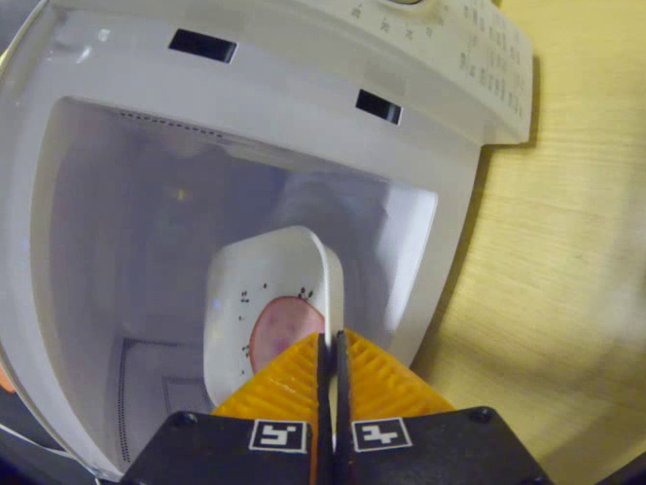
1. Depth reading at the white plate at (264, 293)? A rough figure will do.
approximately 19 centimeters
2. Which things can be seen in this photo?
Open microwave, white dish, pink round item, gripper, wooden surface
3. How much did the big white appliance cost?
Can't tell from the photo
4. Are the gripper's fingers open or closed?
The gripper's fingers are closed, or very nearly so.
